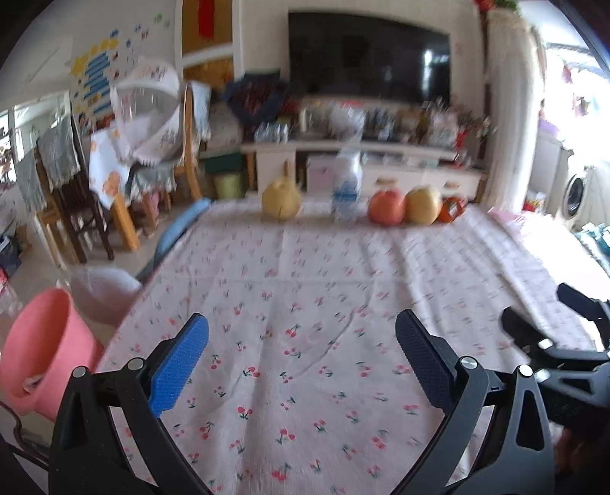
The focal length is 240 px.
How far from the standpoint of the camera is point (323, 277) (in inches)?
12.60

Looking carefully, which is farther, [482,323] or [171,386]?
[482,323]

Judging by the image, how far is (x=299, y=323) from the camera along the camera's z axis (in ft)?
0.838

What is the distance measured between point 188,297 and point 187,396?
0.144 m

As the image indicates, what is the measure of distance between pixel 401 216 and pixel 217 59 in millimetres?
1705

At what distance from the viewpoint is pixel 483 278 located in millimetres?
292

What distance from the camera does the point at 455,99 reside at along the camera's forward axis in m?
1.254

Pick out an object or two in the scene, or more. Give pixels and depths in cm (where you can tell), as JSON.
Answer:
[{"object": "yellow pear", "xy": [280, 202], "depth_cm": 43.1}, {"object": "blue chair", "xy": [179, 232], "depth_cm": 43.0}, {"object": "TV cabinet", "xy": [374, 168], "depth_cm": 135.8}, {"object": "white bin", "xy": [102, 295]}, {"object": "red apple", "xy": [386, 208], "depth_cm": 40.6}, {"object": "white plastic bottle", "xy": [346, 190], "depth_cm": 40.8}]

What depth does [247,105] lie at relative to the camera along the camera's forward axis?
119.6 centimetres

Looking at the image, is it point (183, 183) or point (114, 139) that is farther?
point (183, 183)

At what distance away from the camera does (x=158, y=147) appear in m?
1.053

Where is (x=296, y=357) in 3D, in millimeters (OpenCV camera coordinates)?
(-5, 110, 219)

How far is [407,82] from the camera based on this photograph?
1.224m

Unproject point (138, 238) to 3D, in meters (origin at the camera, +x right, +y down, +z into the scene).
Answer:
(-1.113, -0.070, 1.317)

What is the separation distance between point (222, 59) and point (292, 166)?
101.0cm

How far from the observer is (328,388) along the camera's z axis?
0.188m

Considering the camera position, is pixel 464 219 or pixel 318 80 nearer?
pixel 464 219

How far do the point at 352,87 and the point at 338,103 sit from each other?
0.925ft
